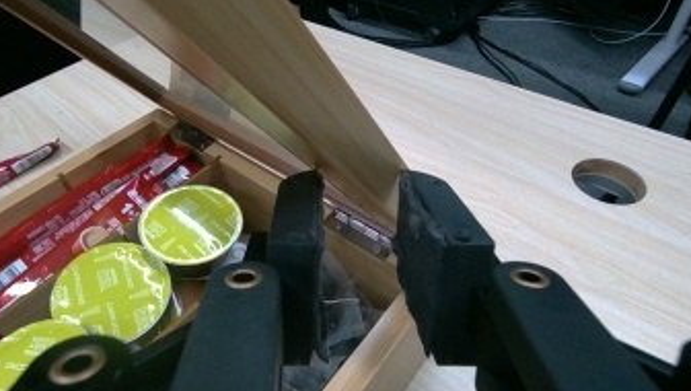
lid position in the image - (x=225, y=36)
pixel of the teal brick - not found
